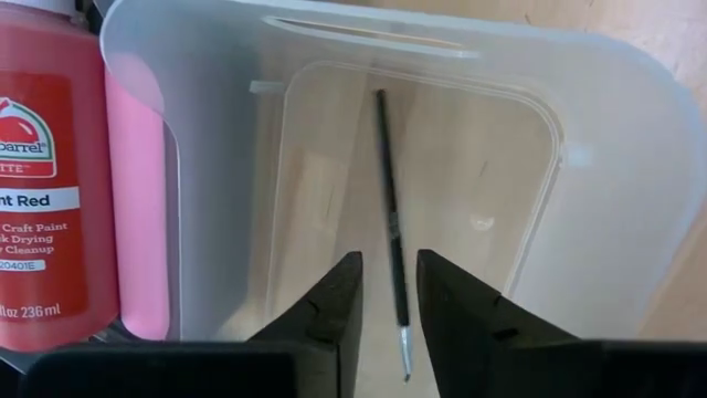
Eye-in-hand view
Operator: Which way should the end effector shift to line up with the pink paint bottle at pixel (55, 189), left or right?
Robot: Left.
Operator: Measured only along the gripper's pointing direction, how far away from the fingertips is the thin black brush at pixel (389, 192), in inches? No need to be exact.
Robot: ~2in.
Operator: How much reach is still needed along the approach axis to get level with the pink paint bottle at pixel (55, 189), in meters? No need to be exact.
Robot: ~0.03m.
